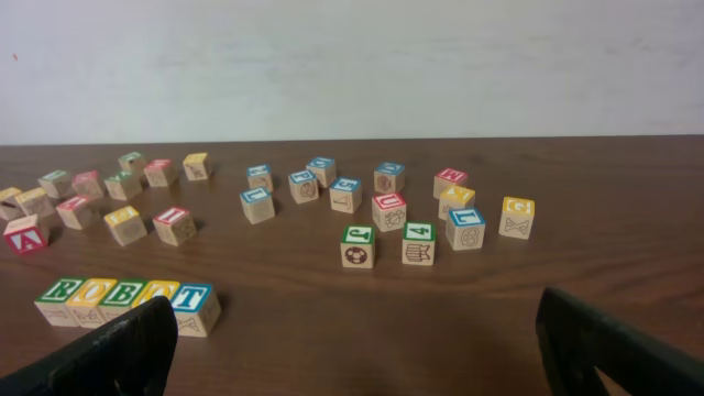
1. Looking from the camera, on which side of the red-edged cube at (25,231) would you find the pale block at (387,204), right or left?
right
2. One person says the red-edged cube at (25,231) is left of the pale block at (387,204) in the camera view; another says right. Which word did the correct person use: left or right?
left
